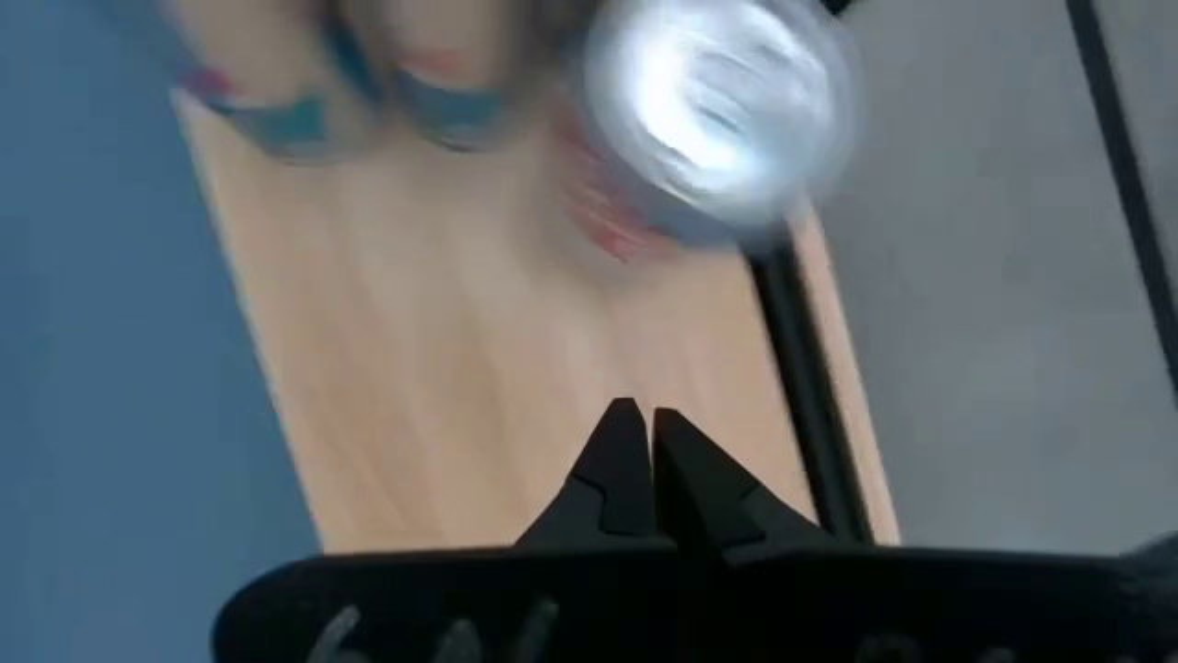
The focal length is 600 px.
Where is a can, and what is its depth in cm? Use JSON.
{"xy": [455, 56], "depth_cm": 14.9}
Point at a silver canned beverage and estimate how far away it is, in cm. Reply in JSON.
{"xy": [750, 139], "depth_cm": 14.4}
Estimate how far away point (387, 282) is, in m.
0.236
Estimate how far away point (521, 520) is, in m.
0.237
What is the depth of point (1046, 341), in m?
1.174
